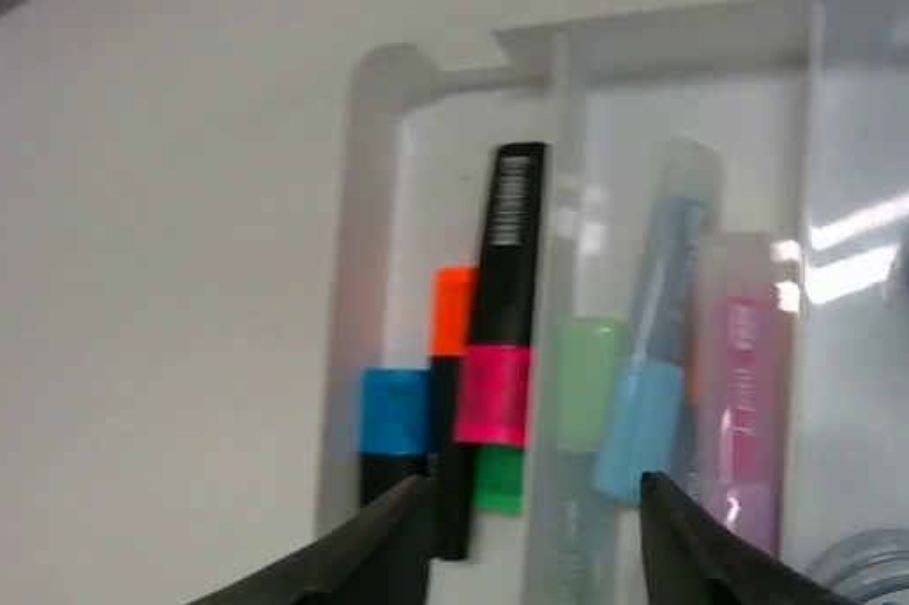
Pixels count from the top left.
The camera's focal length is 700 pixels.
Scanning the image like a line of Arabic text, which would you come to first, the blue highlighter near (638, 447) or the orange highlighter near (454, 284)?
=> the blue highlighter
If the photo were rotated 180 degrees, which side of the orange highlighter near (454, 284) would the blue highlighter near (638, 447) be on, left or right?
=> left
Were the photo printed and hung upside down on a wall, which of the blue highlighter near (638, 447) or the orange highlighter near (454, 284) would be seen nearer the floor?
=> the orange highlighter
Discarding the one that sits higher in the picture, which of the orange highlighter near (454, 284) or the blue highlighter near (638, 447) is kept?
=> the blue highlighter
